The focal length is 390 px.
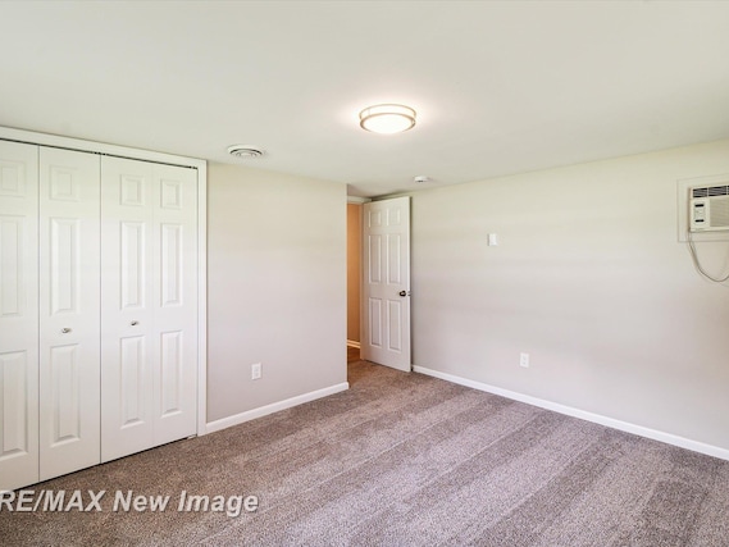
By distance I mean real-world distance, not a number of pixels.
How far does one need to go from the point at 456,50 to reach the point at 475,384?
10.7 ft

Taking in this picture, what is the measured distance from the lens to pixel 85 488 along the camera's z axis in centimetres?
229

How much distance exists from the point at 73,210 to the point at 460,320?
11.0 ft

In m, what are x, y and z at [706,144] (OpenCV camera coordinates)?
(2.28, -0.86, 2.52)

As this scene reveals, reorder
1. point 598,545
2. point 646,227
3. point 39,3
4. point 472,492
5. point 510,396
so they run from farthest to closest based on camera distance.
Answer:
point 510,396
point 646,227
point 472,492
point 598,545
point 39,3

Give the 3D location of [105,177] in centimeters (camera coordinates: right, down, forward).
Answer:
(-168, -62, 253)

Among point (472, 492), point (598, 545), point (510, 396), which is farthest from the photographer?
point (510, 396)

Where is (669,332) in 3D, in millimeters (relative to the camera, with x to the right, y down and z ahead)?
(2181, 421, 2711)

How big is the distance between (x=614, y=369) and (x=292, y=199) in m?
3.00

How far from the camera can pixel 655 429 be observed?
2.79m

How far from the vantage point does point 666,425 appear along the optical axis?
2740 millimetres

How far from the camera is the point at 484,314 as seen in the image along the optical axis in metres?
3.82

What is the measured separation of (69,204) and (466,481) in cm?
297

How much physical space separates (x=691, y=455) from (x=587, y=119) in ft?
7.68

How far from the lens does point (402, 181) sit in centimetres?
383

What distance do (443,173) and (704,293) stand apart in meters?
2.10

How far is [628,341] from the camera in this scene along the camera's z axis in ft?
9.51

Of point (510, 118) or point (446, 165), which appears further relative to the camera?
point (446, 165)

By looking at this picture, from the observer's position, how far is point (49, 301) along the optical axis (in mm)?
2365

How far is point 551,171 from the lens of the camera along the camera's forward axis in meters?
3.30

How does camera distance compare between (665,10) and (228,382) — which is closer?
(665,10)

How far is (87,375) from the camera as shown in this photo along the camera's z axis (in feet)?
8.21

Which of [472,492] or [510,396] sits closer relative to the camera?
[472,492]
